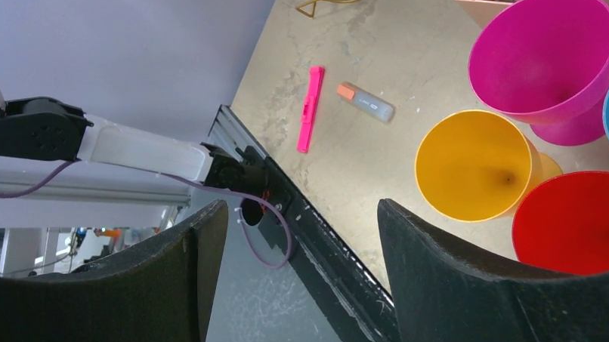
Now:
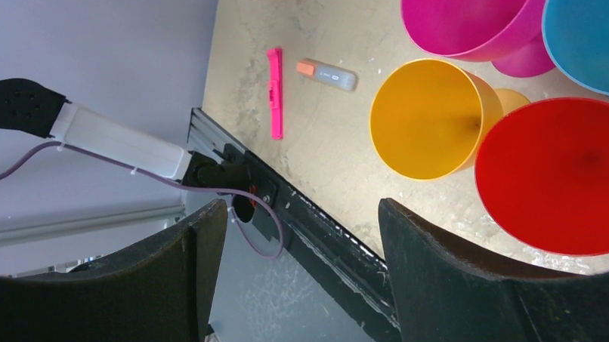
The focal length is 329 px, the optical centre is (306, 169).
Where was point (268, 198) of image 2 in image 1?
[280, 206]
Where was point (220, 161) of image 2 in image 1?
[240, 160]
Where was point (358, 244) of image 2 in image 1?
[362, 270]
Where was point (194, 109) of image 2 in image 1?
[222, 106]
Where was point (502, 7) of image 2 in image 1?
[554, 78]
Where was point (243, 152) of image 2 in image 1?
[264, 157]
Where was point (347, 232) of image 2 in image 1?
[353, 255]
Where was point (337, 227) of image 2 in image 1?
[344, 249]
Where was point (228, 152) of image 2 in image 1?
[249, 154]
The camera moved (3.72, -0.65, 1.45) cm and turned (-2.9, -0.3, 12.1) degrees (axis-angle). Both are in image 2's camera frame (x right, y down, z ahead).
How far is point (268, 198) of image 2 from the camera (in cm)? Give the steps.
In image 1: (280, 206)
Lens distortion: small
Corrected for the turn = (280, 206) rotated by (2.9, 0.3, -12.1) degrees = (288, 194)
Shift in x = 288 − 268 = 20 px
Pixels from centre = 288 − 306 = -18 px
Depth = (focal length × move right − pixels from centre × move ahead) ÷ shift = (329 × 3.72 − (-18) × 1.45) ÷ 20 = (1223.88 − (-26.1)) ÷ 20 = 1249.98 ÷ 20 = 62.5 cm
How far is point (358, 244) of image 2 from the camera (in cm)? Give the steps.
In image 1: (362, 270)
Lens distortion: small
Corrected for the turn = (362, 270) rotated by (2.9, 0.3, -12.1) degrees = (381, 238)
Shift in x = 381 − 358 = 23 px
Pixels from centre = 381 − 306 = 75 px
Depth = (focal length × move right − pixels from centre × move ahead) ÷ shift = (329 × 3.72 − 75 × 1.45) ÷ 23 = (1223.88 − 108.75) ÷ 23 = 1115.13 ÷ 23 = 48.5 cm
